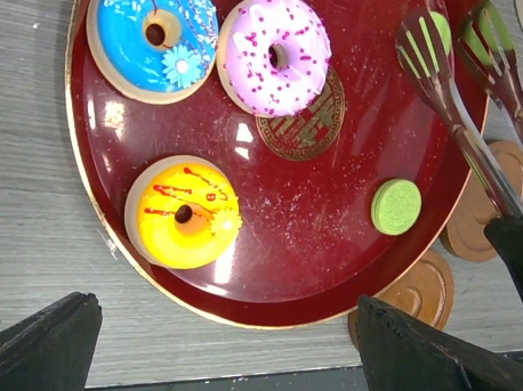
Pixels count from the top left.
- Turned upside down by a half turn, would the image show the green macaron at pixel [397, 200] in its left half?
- yes
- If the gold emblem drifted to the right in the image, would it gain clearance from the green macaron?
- no
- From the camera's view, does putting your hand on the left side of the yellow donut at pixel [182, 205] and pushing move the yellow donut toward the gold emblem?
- yes
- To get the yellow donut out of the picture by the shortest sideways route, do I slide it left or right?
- left
